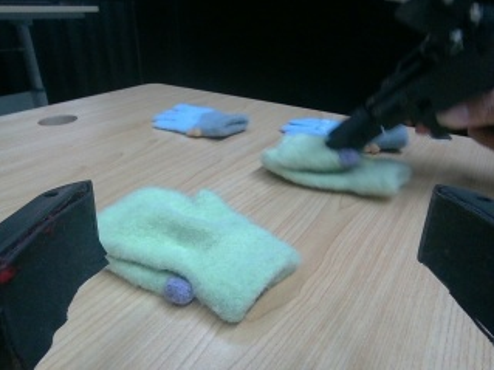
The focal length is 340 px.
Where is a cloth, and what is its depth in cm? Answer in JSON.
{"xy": [301, 160], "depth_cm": 27.8}
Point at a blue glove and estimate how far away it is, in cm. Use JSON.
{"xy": [192, 119], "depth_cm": 41.6}
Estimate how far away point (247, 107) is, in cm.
51.0
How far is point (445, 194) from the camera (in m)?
0.085
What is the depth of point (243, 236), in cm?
19.3
